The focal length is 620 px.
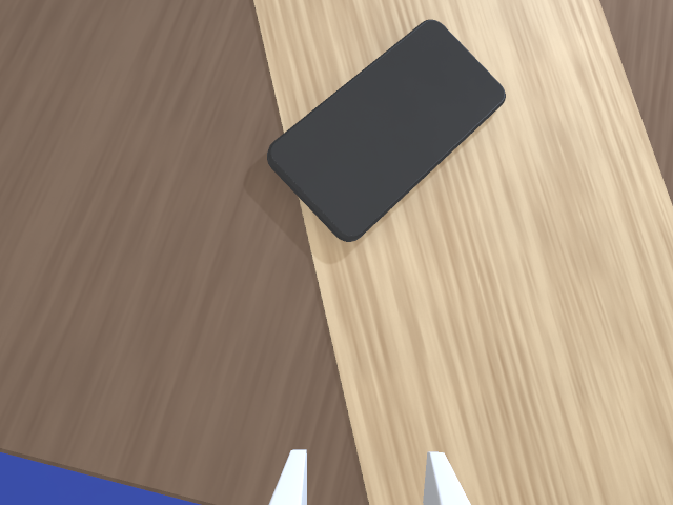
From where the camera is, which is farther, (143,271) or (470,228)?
(470,228)

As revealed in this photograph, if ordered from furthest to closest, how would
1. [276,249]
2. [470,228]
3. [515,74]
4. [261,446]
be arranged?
[515,74] > [470,228] > [276,249] > [261,446]

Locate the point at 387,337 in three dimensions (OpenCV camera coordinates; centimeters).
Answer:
(2.9, 4.8, 34.7)

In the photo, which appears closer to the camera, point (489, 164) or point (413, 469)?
point (413, 469)

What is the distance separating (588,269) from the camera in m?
0.388

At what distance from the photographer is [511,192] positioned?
1.279ft

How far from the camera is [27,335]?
1.006ft

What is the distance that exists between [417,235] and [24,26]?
0.829 feet

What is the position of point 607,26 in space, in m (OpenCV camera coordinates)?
(0.194, -0.162, 0.443)

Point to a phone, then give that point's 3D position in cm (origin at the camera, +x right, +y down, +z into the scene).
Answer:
(385, 129), at (2.9, -7.4, 37.1)

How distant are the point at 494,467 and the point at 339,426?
0.299 ft

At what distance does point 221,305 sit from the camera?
0.332 metres

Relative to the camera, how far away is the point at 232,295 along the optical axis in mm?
335

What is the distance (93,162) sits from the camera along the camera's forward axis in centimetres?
33.5

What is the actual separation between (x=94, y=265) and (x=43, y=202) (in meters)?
0.043

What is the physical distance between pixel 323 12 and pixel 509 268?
19.9 cm

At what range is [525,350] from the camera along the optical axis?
365 mm

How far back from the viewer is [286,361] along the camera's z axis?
0.332 metres
